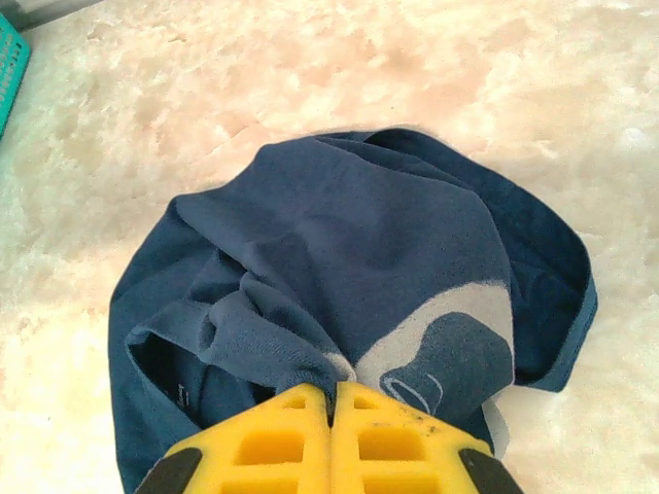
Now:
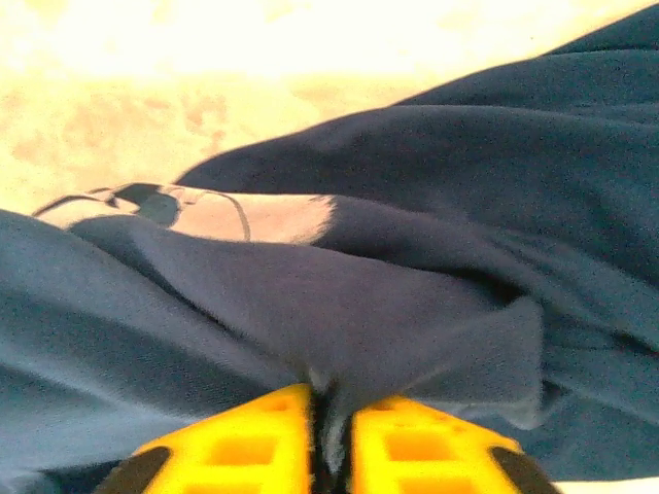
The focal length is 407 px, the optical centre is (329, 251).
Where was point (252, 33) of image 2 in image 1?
[224, 143]
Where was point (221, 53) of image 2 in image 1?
[206, 159]
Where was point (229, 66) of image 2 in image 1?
[211, 166]
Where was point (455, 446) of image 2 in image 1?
on the gripper
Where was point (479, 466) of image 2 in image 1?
on the gripper
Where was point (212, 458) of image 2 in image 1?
on the gripper
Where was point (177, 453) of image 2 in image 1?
on the gripper
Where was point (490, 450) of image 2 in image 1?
on the gripper
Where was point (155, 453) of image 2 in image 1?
on the gripper
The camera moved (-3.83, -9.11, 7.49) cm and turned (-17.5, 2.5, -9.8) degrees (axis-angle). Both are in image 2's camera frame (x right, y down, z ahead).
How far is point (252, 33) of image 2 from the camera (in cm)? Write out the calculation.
In image 1: (224, 143)
Lens distortion: small
With the camera's turn undone = (224, 143) rotated by (17.5, -2.5, 9.8) degrees = (222, -31)
Parallax in y = -31 - 33 = -64 px
Pixels from centre = -31 - 251 = -282 px
Depth = (focal length · move down - pixels from centre · move ahead) / parallax = (407 · (-9.11) - (-282) · 7.49) / (-64) = (-3707.77 - (-2112.18)) / (-64) = -1595.59 / (-64) = 24.9 cm
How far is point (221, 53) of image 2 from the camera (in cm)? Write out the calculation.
In image 1: (206, 159)
Lens distortion: small
With the camera's turn undone = (206, 159) rotated by (17.5, -2.5, 9.8) degrees = (200, -14)
Parallax in y = -14 - 53 = -67 px
Pixels from centre = -14 - 251 = -265 px
Depth = (focal length · move down - pixels from centre · move ahead) / parallax = (407 · (-9.11) - (-265) · 7.49) / (-67) = (-3707.77 - (-1984.85)) / (-67) = -1722.92 / (-67) = 25.7 cm
